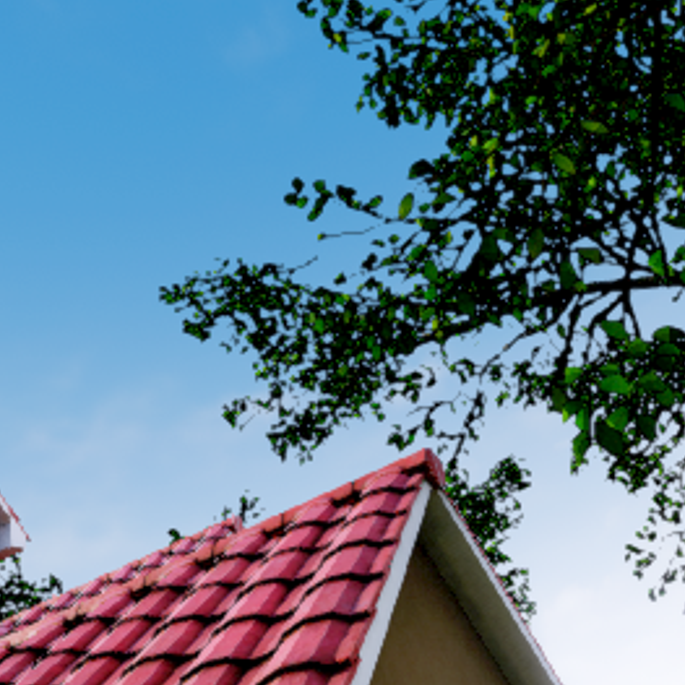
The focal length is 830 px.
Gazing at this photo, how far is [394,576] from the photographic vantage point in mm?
4688

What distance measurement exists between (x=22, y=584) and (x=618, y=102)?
36.2 m

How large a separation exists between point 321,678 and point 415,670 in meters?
1.63

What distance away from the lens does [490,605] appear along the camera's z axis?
6.50 meters

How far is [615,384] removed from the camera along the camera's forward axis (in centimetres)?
304

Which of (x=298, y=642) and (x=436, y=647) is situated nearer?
(x=298, y=642)

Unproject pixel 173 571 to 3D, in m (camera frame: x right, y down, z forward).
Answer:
(-1.11, 1.55, 6.47)

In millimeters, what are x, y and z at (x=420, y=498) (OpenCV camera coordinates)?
(569, 979, 5655)

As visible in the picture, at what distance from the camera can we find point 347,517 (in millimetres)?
5537

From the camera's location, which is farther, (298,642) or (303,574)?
(303,574)

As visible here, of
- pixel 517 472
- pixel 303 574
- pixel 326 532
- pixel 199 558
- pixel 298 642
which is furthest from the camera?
pixel 517 472

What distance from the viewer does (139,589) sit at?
6.64 metres

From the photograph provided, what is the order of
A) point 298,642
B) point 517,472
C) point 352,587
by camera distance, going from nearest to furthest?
point 298,642, point 352,587, point 517,472

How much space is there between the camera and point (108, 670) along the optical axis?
529 cm

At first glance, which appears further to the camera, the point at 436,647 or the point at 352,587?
the point at 436,647

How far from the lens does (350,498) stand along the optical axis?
6116mm

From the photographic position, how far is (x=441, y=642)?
19.1 ft

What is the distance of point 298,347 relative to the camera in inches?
555

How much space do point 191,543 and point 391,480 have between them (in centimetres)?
1082

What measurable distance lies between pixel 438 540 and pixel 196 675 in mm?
2339

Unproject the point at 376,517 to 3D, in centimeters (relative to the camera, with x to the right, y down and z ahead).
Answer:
(26, 100, 525)

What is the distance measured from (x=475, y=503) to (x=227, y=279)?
22878 millimetres

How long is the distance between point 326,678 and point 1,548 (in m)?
8.41
